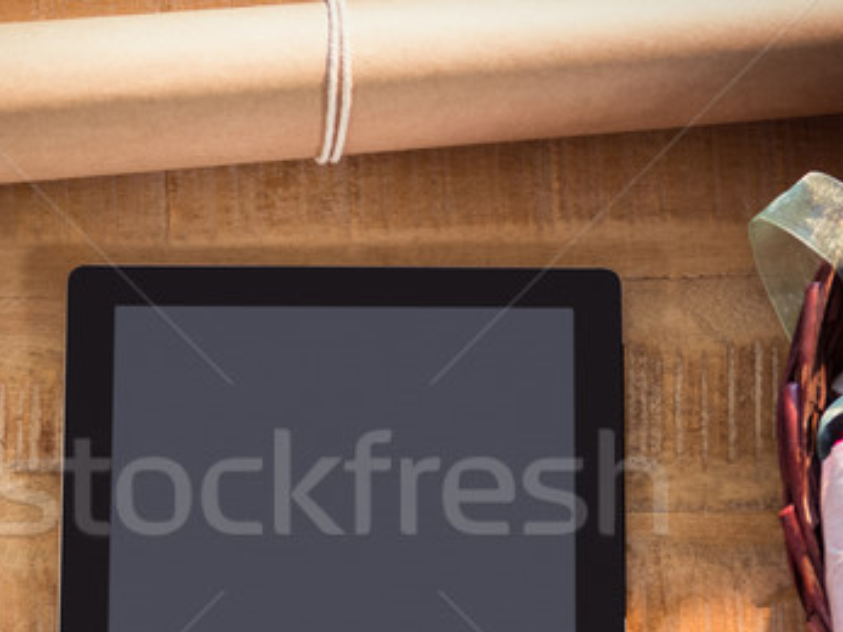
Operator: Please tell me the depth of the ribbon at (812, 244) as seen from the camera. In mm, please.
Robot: 600 millimetres
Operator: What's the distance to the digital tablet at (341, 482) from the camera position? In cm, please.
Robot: 64.9 centimetres
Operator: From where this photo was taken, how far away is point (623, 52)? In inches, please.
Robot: 25.0 inches
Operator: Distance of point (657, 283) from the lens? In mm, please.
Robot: 689 millimetres
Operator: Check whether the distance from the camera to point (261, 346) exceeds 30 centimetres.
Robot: Yes
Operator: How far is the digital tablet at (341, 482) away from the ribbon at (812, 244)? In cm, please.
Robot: 21.2 centimetres
